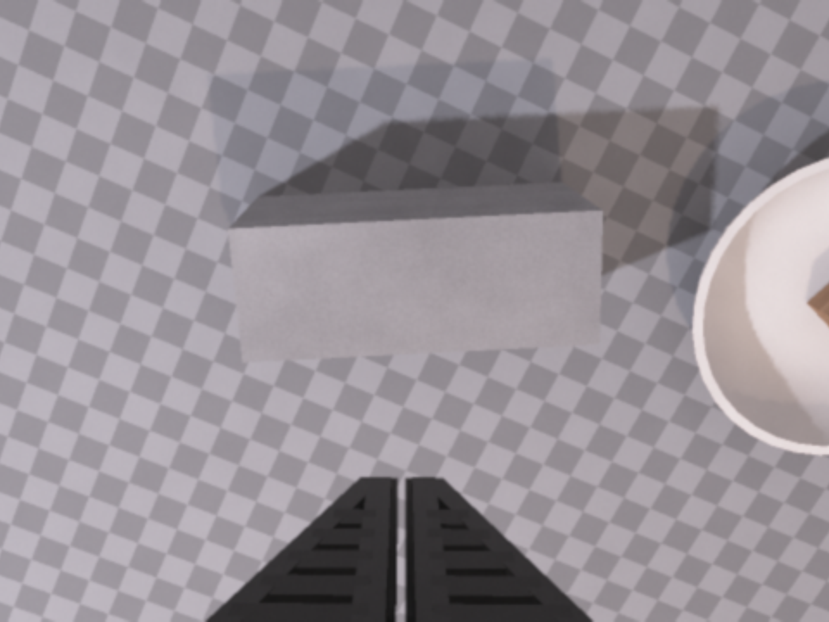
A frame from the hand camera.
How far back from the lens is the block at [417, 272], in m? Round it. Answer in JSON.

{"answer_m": 0.22}

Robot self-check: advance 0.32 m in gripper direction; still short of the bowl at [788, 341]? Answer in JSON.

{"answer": false}

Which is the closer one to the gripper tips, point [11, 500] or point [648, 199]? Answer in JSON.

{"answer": "point [648, 199]"}

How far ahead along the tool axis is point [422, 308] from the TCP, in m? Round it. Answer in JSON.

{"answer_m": 0.11}

